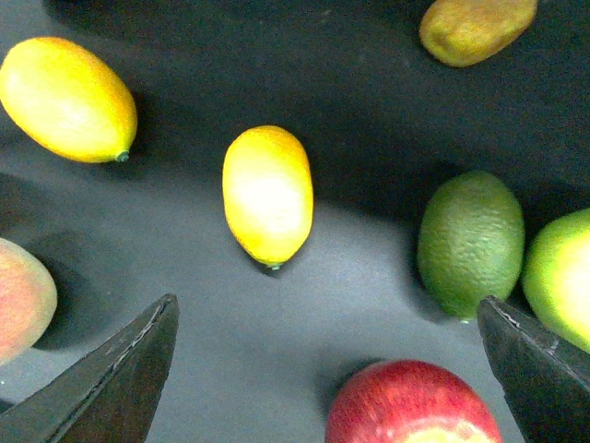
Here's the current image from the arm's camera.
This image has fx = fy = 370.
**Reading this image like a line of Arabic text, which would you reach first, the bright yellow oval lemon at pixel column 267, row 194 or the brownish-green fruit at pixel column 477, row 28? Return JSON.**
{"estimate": "the brownish-green fruit"}

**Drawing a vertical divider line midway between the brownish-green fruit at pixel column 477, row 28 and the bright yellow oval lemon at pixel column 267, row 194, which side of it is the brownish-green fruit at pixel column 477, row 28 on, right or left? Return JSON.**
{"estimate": "right"}

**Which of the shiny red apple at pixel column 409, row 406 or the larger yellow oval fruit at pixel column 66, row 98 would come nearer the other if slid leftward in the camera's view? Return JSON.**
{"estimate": "the shiny red apple"}

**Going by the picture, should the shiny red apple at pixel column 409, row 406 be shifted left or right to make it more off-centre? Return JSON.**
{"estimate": "right"}

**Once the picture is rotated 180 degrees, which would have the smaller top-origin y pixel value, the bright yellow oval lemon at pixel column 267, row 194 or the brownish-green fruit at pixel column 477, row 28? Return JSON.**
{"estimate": "the bright yellow oval lemon"}

